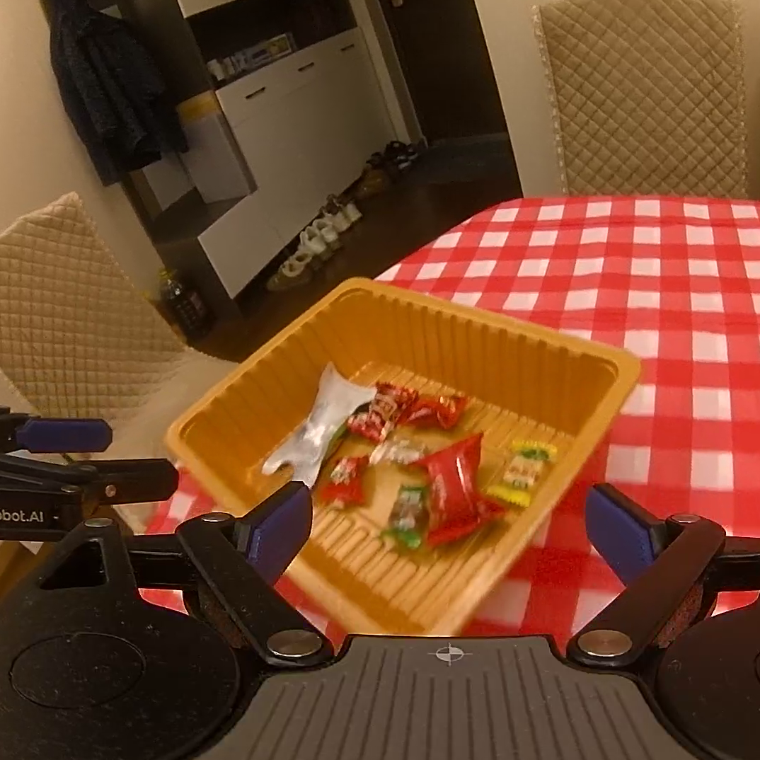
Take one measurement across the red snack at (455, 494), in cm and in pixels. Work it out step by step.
Real size ≈ 5.4 cm
Edges: (442, 449), (468, 534)
Apparent size = √((468 - 442)² + (534 - 449)²) = 89 px
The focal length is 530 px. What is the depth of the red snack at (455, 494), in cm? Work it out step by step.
Depth = focal length × real size / apparent size = 530 × 5.4 / 89 = 32.2 cm
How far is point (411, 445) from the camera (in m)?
0.356
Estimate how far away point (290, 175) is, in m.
2.281
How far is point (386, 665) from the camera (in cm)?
5.4
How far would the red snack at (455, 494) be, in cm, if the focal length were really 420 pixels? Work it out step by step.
Depth = focal length × real size / apparent size = 420 × 5.4 / 89 = 25.5 cm
